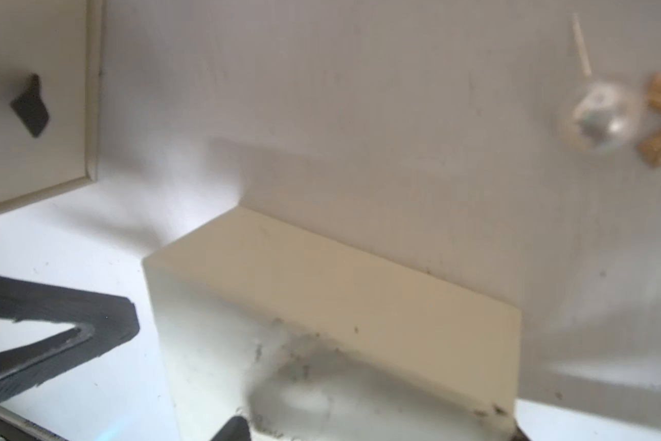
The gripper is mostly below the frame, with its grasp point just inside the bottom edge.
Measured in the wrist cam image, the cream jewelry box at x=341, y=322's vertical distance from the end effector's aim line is 38 mm up.
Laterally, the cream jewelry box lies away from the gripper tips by 4 mm left.
